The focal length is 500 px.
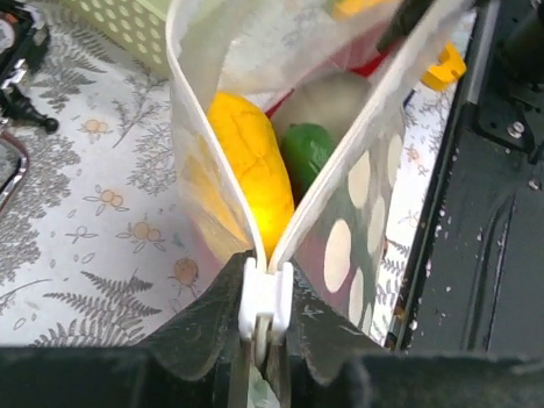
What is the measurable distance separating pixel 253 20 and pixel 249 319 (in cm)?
17.2

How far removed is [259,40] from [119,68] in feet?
0.671

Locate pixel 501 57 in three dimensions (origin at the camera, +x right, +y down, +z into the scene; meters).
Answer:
(0.224, -0.143, 0.485)

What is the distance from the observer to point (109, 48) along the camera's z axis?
416 millimetres

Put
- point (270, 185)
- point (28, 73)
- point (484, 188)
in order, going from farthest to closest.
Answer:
1. point (484, 188)
2. point (28, 73)
3. point (270, 185)

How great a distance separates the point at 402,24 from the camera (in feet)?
0.713

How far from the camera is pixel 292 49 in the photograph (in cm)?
25.7

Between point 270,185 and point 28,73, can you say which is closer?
point 270,185

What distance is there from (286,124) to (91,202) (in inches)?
6.84

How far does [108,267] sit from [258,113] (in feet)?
0.556

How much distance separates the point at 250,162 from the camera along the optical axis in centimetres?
23.2

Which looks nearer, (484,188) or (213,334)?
(213,334)

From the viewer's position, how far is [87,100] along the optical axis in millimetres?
395

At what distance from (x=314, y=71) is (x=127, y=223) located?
0.600 feet

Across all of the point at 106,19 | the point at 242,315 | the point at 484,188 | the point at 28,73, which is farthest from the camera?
the point at 484,188

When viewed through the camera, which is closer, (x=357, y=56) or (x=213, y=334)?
(x=213, y=334)

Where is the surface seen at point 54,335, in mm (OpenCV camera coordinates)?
(-143, 86, 326)

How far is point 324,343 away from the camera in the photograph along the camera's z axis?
0.084m

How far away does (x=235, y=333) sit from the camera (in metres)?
0.097

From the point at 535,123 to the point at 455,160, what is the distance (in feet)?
0.319

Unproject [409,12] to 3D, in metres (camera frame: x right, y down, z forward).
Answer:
(0.058, -0.081, 0.210)

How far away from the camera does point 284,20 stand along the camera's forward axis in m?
0.246

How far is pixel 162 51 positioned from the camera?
0.381m
